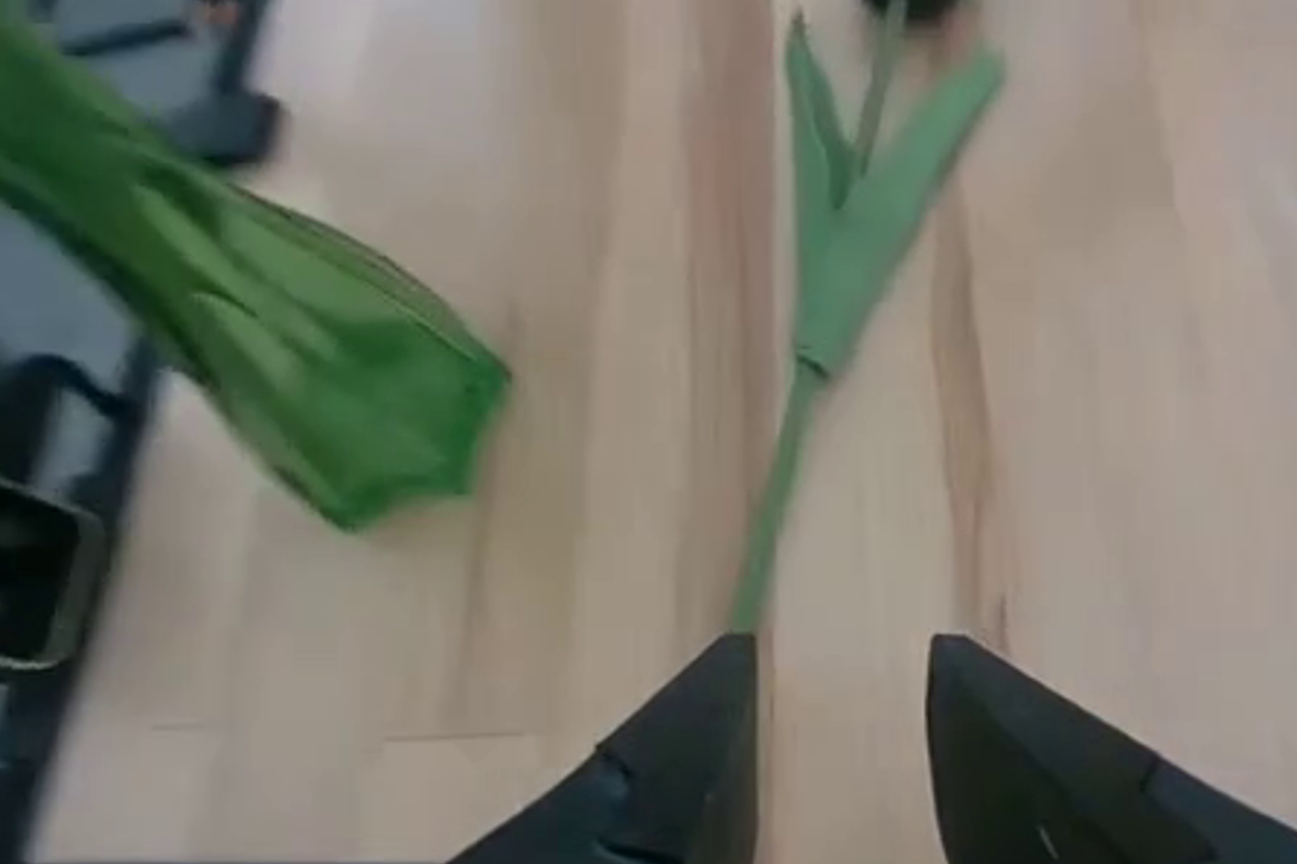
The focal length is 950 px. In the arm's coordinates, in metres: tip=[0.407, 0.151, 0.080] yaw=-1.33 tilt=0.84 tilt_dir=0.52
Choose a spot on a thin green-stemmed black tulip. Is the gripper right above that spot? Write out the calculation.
Thin green-stemmed black tulip: pixel (827, 269)
Where the gripper would land: (943, 778)
Offset right in the image ≈ -0.017 m
Offset up in the image ≈ 0.119 m
Image right, in the arm's axes = (cos(yaw), sin(yaw)) = (cos(-1.33), sin(-1.33)) = (0.238, -0.971)
Image up, in the arm's axes = (-sin(yaw), cos(yaw)) = (0.971, 0.238)
Move = offset right · image right + offset up · image up = -0.017 · (0.238, -0.971) + 0.119 · (0.971, 0.238) = (0.112, 0.045) m
Target = tip + move = (0.407, 0.151) + (0.112, 0.045) = (0.519, 0.196) m
Distance to move = √(0.112² + 0.045²) = 0.121 m
Lined up (within 0.02 m)? 0.121 ≥ 0.02, so no
